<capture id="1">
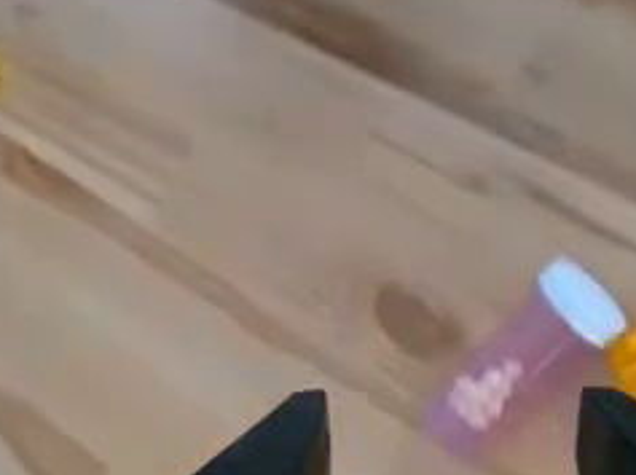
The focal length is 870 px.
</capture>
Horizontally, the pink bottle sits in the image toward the right.
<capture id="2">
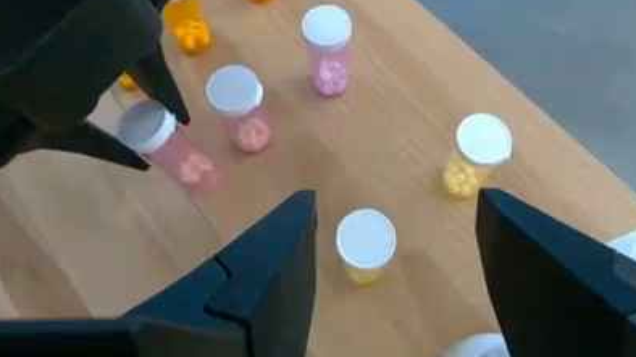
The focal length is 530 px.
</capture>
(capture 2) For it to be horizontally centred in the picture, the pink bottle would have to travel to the right.
